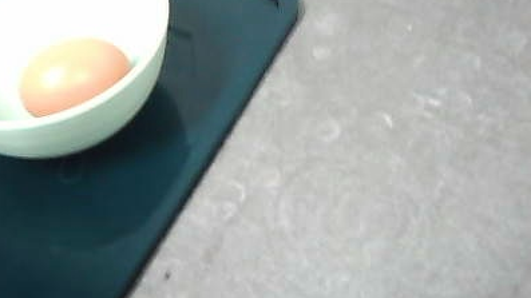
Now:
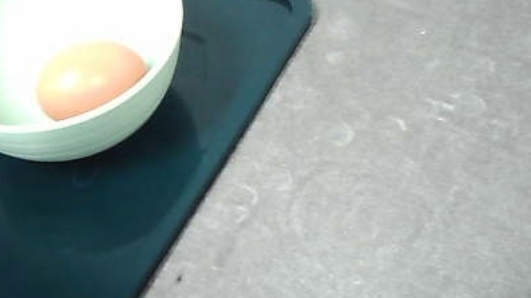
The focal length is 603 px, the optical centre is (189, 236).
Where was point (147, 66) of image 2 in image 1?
[132, 62]
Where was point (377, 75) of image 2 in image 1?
[364, 71]
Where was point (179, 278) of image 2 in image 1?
[168, 275]
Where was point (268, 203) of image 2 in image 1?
[255, 200]
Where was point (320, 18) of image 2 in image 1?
[307, 13]
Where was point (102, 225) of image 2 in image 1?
[89, 222]
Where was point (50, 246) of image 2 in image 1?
[37, 244]
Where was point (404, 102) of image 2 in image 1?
[391, 98]
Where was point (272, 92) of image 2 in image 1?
[259, 88]
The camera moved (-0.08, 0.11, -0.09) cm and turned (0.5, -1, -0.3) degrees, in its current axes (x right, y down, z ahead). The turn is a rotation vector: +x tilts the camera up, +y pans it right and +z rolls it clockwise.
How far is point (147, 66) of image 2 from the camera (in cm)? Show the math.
Match in image 1: (132, 62)
Lens distortion: small
Without the rotation = (132, 62) rotated by (-0.5, 1, 0.3) degrees = (144, 68)
Disparity in x = 144 - 147 = -3 px, too small to triangulate
Estimated depth ≈ 32.2 cm
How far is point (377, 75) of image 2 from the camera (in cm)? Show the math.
Match in image 1: (364, 71)
Lens distortion: small
Without the rotation = (364, 71) rotated by (-0.5, 1, 0.3) degrees = (376, 77)
Disparity in y = 77 - 75 = 2 px, too small to triangulate
Estimated depth ≈ 34.0 cm
